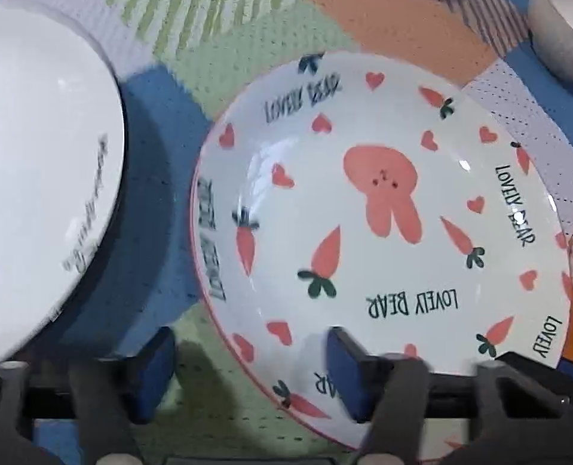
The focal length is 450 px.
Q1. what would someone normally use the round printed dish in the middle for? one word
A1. eating

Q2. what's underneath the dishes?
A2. a patchwork-patterned cloth

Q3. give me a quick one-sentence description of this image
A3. A wrist or gripper camera looks down at a white plate with a red rabbit, carrots, hearts and "LOVELY BEAR" text, lying upside down in view on a multicolored patchwork cloth beside another white dish, with dark gripper fingers at the bottom.

Q4. Between pixel (353,185) and pixel (403,3), which is further from where the shot was taken?
A4. pixel (403,3)

